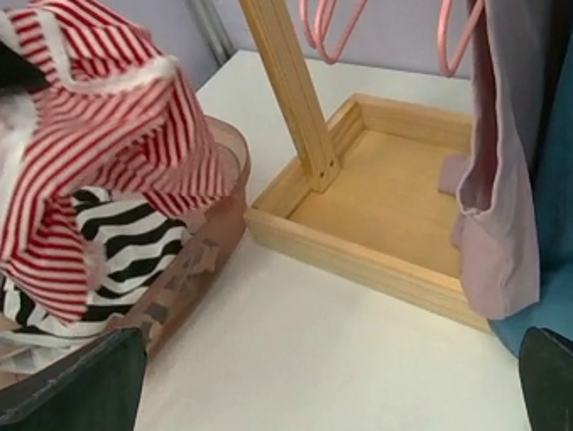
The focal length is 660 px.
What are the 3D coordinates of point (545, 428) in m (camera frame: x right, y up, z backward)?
(0.052, -0.043, -0.127)

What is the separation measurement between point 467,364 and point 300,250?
0.23 m

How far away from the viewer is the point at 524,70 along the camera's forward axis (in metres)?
0.45

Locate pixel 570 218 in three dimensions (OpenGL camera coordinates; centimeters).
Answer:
(23.1, -0.3, -52.3)

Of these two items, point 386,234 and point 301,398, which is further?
point 386,234

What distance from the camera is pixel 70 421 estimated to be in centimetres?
10.9

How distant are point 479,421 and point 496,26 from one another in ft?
1.16

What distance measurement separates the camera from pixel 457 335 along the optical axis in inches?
24.88

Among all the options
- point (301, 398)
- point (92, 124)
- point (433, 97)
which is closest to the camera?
point (92, 124)

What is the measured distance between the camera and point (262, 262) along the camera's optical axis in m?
0.79

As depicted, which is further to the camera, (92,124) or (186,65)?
(186,65)

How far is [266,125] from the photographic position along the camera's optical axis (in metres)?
0.98

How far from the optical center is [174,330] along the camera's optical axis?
0.75 metres

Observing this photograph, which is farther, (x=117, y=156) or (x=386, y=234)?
(x=386, y=234)

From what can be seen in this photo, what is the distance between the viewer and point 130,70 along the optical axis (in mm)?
552

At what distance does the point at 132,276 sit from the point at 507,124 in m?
0.48

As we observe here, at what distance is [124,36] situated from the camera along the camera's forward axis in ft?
1.83

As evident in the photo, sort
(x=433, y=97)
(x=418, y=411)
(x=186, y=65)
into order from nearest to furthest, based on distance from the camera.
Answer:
(x=418, y=411) → (x=433, y=97) → (x=186, y=65)

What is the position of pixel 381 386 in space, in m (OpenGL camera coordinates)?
(0.091, -0.164, -0.621)

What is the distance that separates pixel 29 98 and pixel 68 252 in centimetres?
12.3

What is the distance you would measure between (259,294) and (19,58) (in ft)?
1.18

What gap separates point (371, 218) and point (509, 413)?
0.29m

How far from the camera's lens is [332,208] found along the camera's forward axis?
2.643 ft
